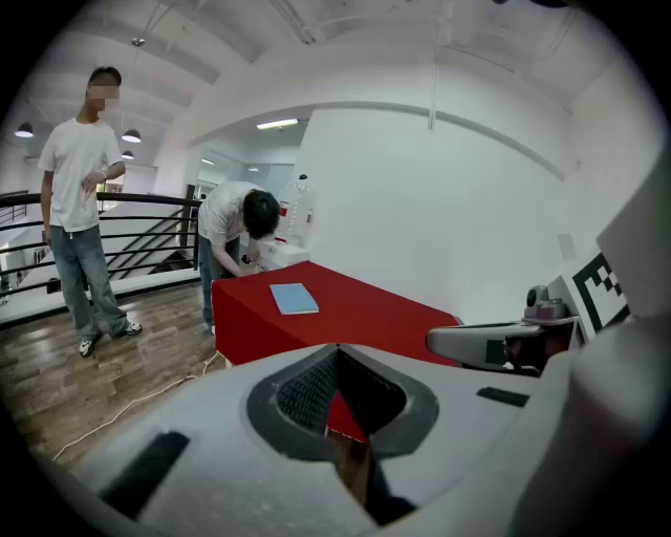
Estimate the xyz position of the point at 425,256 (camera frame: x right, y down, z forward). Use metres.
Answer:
(0.594, -0.072, 0.974)

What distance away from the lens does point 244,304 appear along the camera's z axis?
493 mm

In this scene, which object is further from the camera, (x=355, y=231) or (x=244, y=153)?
(x=244, y=153)

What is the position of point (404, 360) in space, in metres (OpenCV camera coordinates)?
(0.039, 0.054, 0.080)

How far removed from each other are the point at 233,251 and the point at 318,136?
1.24 m

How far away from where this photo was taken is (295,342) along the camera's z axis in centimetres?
42.7

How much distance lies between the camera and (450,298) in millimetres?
938

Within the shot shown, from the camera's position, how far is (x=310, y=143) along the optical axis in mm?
1174

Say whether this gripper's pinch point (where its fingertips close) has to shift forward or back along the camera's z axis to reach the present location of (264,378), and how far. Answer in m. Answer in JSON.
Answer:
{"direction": "back", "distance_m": 0.048}

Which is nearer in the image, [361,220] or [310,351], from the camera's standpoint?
[310,351]

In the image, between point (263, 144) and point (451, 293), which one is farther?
point (263, 144)

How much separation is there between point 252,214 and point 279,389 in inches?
35.03

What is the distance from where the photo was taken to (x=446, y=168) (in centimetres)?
85.2

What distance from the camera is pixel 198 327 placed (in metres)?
1.09

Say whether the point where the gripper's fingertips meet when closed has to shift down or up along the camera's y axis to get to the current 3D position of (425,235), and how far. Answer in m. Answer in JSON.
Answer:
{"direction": "up", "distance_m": 0.264}

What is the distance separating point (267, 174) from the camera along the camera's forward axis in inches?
145.72

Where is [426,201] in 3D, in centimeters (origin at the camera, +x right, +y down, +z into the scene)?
(60.1, -43.6, 93.1)

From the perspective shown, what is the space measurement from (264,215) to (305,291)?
0.46 meters

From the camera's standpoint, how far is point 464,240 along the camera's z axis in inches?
34.22

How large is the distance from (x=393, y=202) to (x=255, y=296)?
1.00 metres

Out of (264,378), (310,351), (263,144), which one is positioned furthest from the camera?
(263,144)

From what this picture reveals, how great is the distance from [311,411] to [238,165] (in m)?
5.65

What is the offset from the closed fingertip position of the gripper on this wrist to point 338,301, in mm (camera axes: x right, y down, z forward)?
(2, 108, 622)

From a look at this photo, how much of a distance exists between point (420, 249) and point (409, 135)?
0.85 m

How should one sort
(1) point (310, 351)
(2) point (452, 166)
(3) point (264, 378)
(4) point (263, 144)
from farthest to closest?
(4) point (263, 144) → (2) point (452, 166) → (1) point (310, 351) → (3) point (264, 378)

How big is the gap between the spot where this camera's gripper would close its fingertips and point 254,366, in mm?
65

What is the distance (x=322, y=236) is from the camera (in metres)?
1.21
